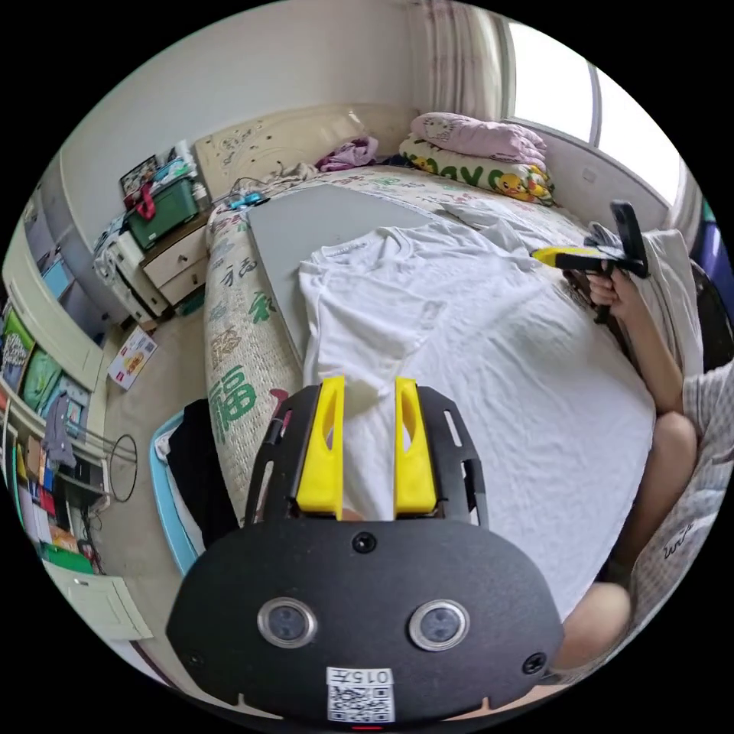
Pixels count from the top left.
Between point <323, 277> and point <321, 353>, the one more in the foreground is point <321, 353>.
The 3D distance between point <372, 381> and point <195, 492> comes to 51 centimeters.
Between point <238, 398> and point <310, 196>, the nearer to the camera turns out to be point <238, 398>.
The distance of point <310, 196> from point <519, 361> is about 106 centimeters.
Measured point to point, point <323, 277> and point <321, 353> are 17 centimeters apart.
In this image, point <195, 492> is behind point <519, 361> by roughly 11 centimeters.
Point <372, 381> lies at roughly 23 centimeters from the camera.
